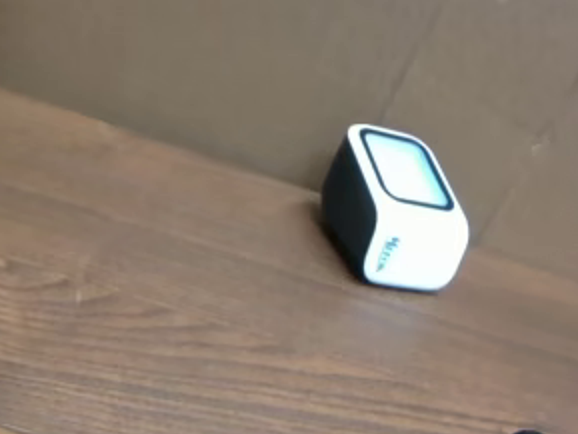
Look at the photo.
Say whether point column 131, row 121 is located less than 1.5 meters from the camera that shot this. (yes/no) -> Yes.
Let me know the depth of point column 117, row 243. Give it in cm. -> 43.8 centimeters.
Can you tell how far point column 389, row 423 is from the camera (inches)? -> 15.5 inches.
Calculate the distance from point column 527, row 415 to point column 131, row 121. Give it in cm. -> 41.3 centimeters.
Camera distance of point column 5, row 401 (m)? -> 0.286 meters.
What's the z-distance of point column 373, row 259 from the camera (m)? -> 0.513 meters.
